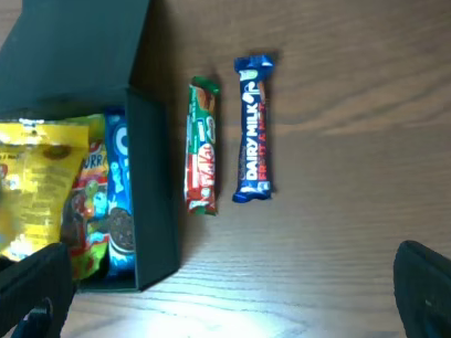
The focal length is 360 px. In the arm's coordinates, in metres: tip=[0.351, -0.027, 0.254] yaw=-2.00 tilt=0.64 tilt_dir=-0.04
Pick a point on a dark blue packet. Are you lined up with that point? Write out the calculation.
Dark blue packet: pixel (254, 67)
Spot straight below the gripper: (303, 217)
Error right in the picture ≈ -0.042 m
Error up in the picture ≈ 0.146 m
Picture right, in the arm's axes = (cos(yaw), sin(yaw)) = (cos(-2.00), sin(-2.00)) = (-0.416, -0.909)
Picture up, in the arm's axes = (-sin(yaw), cos(yaw)) = (0.909, -0.416)
Move = error right × picture right + error up × picture up = -0.042 × (-0.416, -0.909) + 0.146 × (0.909, -0.416) = (0.150, -0.023) m
New position = tip + move = (0.351, -0.027) + (0.150, -0.023) = (0.501, -0.050) m
Length of the move = √(0.150² + (-0.023)²) = 0.152 m
Lined up (within 0.02 m)? 0.152 ≥ 0.02, so no
